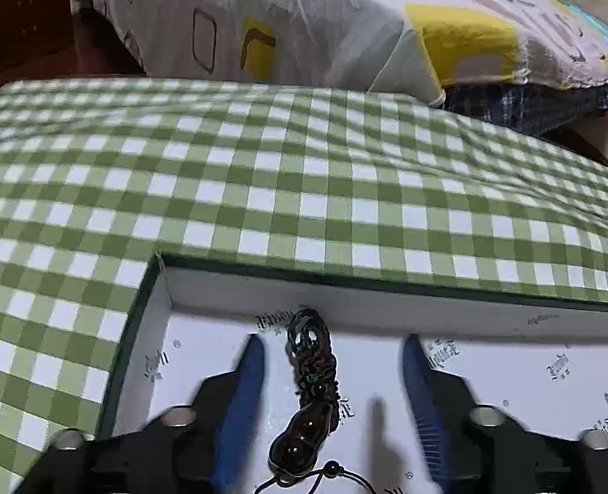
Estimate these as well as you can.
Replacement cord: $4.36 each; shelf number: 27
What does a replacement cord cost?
A replacement cord costs $4.36.

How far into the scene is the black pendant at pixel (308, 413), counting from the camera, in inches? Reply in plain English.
5.1 in, roughly.

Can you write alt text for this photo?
Two gripper fingers reach toward a dark, shiny ornament in a shallow white box on a checkered cloth.

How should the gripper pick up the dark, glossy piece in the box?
Gently, from both sides.

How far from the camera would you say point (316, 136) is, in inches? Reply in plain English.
It's 10.0 in away.

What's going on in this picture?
A gripper is positioned over a white-lined box with a dark rim, holding a glossy dark ornament on a thin cord, with a green and white checkered cloth around it.

